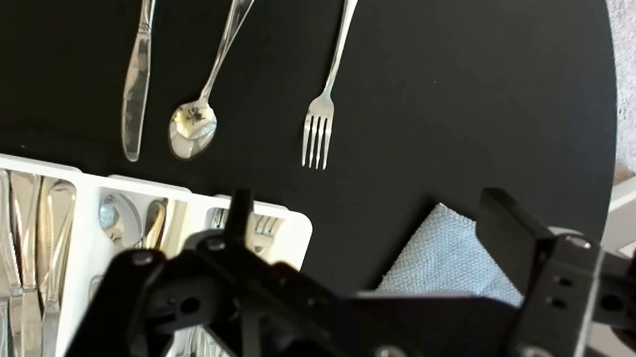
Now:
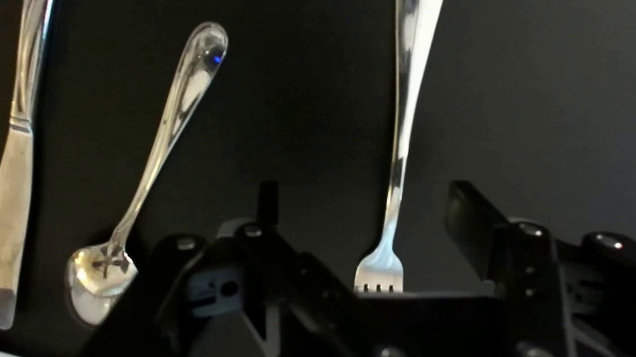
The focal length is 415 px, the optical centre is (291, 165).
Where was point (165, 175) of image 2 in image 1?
[227, 61]
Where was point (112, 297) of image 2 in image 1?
[198, 138]
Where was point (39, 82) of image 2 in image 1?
[154, 6]
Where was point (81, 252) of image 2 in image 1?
[178, 112]
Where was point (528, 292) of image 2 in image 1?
on the gripper
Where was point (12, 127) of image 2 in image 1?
[139, 33]
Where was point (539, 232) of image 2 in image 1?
on the gripper
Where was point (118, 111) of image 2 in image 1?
[200, 23]
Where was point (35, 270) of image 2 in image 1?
[149, 125]
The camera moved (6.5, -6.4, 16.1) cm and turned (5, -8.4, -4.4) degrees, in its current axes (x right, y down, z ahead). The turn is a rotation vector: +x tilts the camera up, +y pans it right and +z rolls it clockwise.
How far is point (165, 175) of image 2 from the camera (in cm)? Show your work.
In image 1: (227, 61)
Lens distortion: small
With the camera's turn undone = (227, 61) rotated by (-5, 8.4, 4.4) degrees = (295, 98)
Disparity in x = 295 - 165 = 130 px
Pixels from centre = 295 - 291 = 4 px
Depth = (focal length · move right - pixels from centre · move ahead) / disparity = (415 · 6.5 - 4 · 16.1) / 130 = (2697.5 - 64.4) / 130 = 2633.1 / 130 = 20.3 cm
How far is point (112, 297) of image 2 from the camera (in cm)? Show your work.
In image 1: (198, 138)
Lens distortion: small
With the camera's turn undone = (198, 138) rotated by (-5, 8.4, 4.4) degrees = (261, 170)
Disparity in x = 261 - 112 = 149 px
Pixels from centre = 261 - 291 = -30 px
Depth = (focal length · move right - pixels from centre · move ahead) / disparity = (415 · 6.5 - (-30) · 16.1) / 149 = (2697.5 - (-483)) / 149 = 3180.5 / 149 = 21.3 cm
